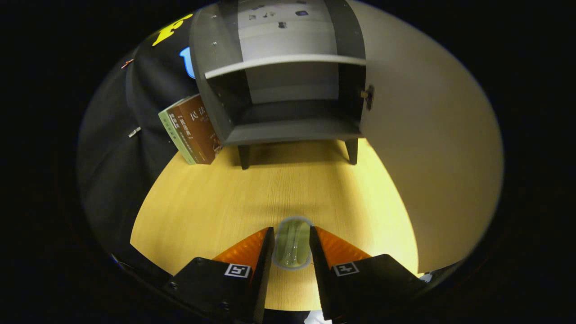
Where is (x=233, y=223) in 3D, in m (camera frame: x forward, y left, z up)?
(0.295, 0.133, -0.146)

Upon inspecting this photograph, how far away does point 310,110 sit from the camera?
1.341 ft

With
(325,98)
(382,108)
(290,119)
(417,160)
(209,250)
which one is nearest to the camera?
(417,160)

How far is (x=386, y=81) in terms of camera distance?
0.150 metres

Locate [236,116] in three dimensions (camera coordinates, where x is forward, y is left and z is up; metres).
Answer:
(0.378, 0.157, 0.169)

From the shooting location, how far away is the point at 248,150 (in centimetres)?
40.2

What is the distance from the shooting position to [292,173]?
1.260 feet

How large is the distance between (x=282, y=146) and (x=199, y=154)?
27.9 cm

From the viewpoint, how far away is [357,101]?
298 mm

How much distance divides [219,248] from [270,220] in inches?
5.66

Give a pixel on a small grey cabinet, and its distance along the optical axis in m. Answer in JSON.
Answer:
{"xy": [288, 90], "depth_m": 0.467}

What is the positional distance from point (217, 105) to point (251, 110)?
0.657 ft

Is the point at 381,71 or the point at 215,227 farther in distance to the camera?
the point at 215,227

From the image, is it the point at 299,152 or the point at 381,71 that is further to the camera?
the point at 299,152

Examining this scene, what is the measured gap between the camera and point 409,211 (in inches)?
5.83

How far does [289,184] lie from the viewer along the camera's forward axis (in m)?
0.360

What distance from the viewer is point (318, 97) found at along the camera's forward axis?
19.07 inches

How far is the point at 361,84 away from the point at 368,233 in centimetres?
36.3
